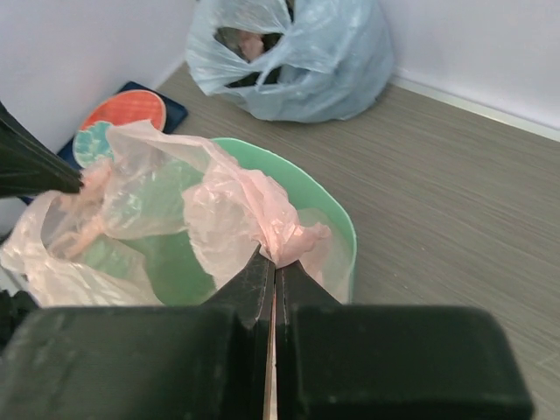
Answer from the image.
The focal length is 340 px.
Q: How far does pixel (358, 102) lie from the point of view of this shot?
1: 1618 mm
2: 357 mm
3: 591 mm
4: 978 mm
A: 3
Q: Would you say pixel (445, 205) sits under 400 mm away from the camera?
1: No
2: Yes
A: 1
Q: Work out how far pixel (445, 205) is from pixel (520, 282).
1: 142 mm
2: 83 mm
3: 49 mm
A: 1
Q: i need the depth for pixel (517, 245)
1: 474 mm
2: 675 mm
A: 1
